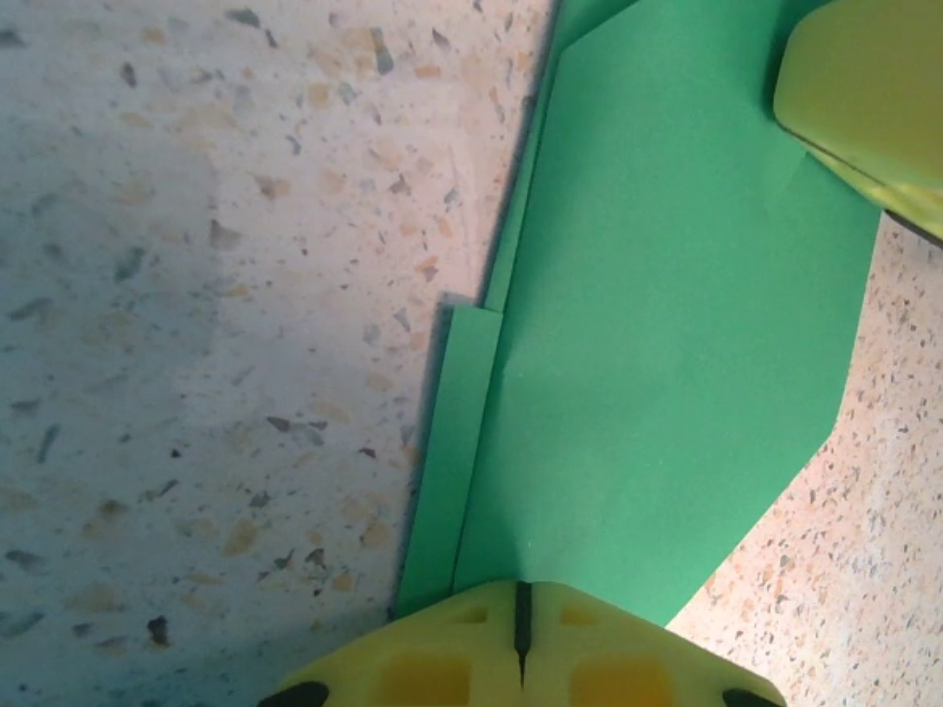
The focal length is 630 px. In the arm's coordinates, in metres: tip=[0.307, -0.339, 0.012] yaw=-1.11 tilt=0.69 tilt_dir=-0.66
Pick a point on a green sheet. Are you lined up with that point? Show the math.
Green sheet: pixel (679, 277)
Where the gripper would land if it went straight down: (512, 606)
Error right in the picture ≈ 0.029 m
Error up in the picture ≈ 0.049 m
Picture right, in the arm's axes = (cos(yaw), sin(yaw)) = (cos(-1.11), sin(-1.11)) = (0.445, -0.896)
Picture up, in the arm's axes = (-sin(yaw), cos(yaw)) = (0.896, 0.445)
Move = error right * picture right + error up * picture up = 0.029 * (0.445, -0.896) + 0.049 * (0.896, 0.445) = (0.057, -0.004) m
Goal = tip + move = (0.307, -0.339) + (0.057, -0.004) = (0.364, -0.343) m
Distance to move = sqrt(0.057^2 + (-0.004)^2) = 0.057 m
Lined up (within 0.02 m)? 0.057 >= 0.02, so no
